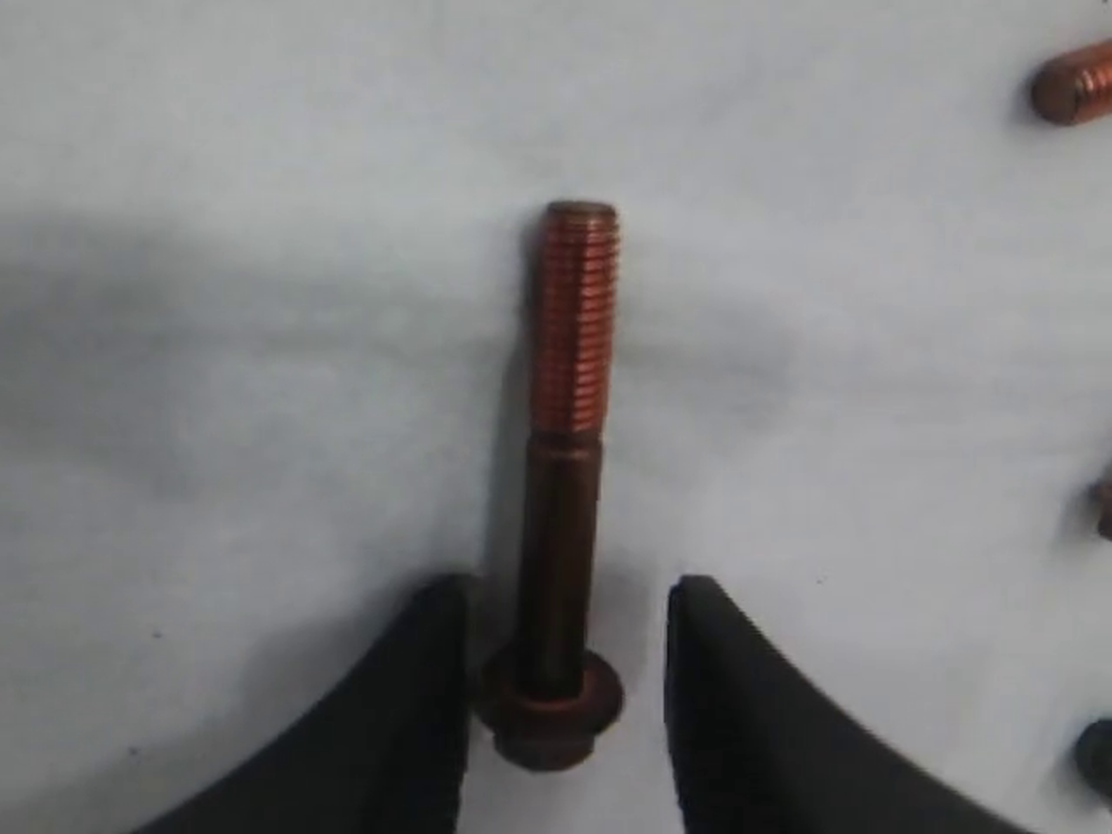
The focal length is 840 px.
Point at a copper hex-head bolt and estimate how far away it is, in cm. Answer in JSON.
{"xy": [549, 694], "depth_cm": 10.3}
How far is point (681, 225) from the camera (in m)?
0.10
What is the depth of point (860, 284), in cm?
10.8
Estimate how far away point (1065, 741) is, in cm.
17.9
